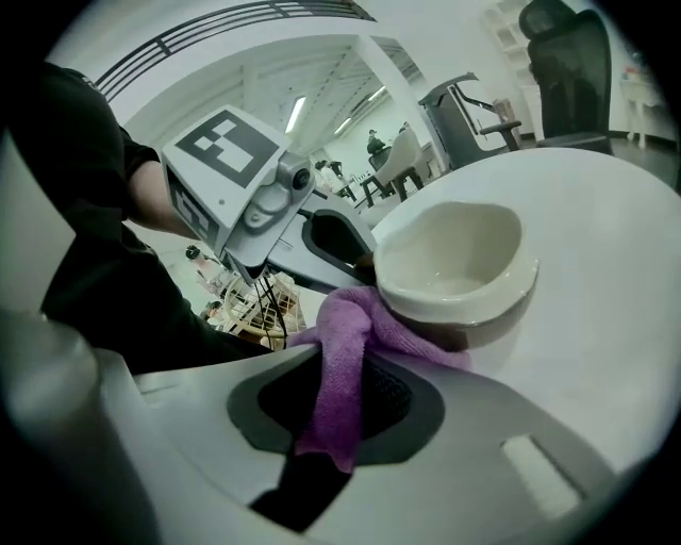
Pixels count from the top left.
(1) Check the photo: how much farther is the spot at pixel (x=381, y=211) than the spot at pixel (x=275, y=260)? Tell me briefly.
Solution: Something like 0.842 m.
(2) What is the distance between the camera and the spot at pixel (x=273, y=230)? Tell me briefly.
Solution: Maybe 0.124 m.
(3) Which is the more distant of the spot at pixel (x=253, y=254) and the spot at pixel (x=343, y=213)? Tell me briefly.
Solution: That's the spot at pixel (x=343, y=213).
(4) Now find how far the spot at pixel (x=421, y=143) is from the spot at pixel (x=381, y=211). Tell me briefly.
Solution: 1.881 m
